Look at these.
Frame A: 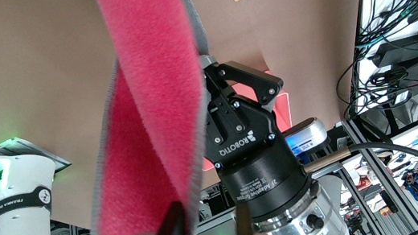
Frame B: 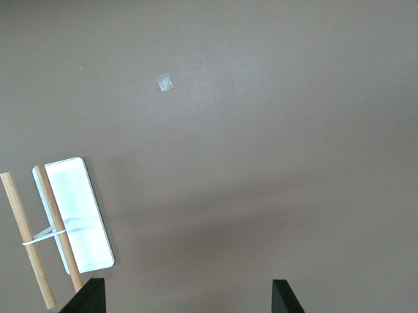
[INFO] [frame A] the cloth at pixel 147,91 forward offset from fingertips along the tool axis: 0.7 inches
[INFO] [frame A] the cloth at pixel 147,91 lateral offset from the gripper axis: left 1.4 inches
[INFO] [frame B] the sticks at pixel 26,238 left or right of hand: left
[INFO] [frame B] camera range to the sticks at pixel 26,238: 18.0 inches
